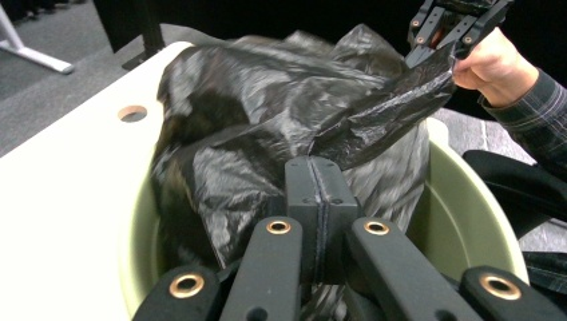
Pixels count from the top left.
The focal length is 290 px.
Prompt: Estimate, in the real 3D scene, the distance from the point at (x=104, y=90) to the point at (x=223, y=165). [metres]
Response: 0.490m

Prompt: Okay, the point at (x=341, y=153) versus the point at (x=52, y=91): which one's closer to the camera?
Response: the point at (x=341, y=153)

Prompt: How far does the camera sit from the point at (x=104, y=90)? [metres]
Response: 0.514m

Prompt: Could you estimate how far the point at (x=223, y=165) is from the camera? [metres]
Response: 0.141m

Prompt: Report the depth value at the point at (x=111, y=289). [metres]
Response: 0.303m

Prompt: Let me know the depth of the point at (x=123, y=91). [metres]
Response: 0.517m

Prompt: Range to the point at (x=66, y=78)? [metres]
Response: 1.592m

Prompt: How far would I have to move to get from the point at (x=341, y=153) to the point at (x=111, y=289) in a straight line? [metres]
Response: 0.299m

